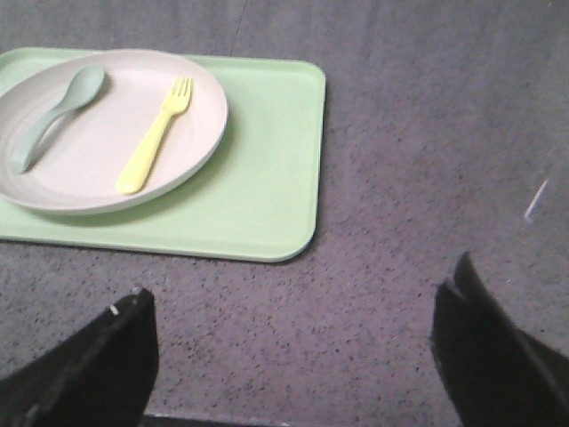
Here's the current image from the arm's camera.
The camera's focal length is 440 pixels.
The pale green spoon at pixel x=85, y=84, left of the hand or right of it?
Left
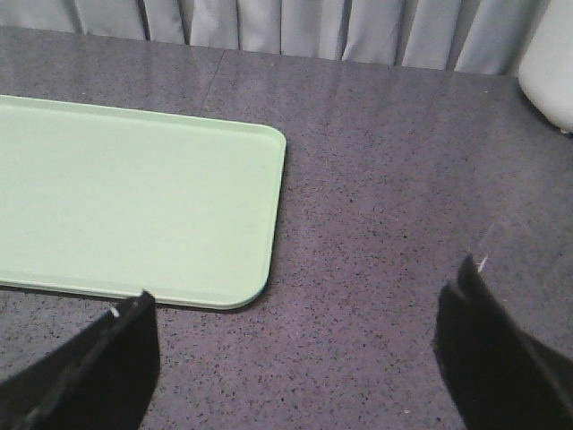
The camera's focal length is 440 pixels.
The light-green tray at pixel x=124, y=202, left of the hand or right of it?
Left
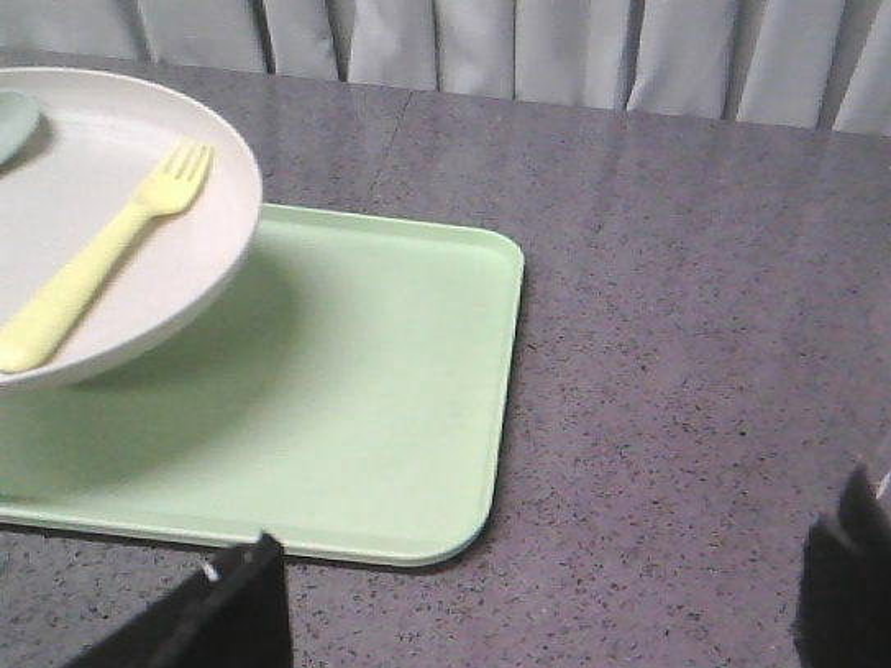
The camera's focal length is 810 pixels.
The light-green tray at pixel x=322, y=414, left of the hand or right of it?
Left
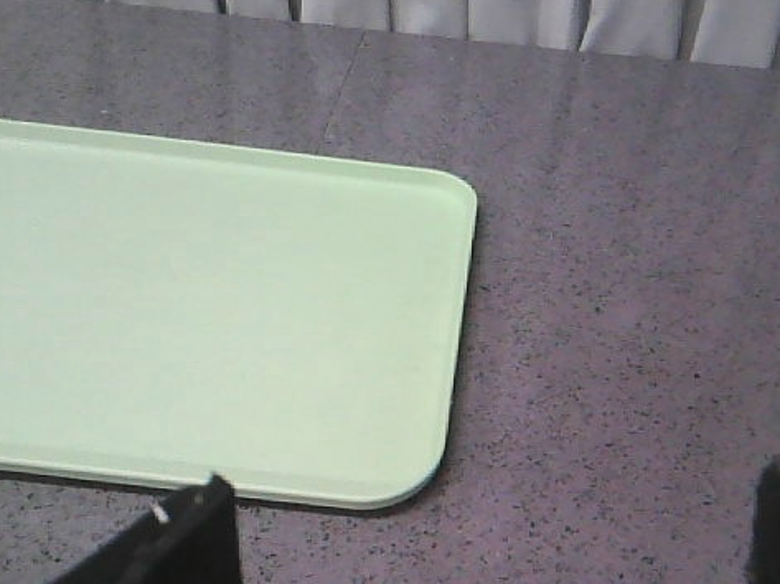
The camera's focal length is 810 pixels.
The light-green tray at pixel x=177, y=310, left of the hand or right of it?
Left
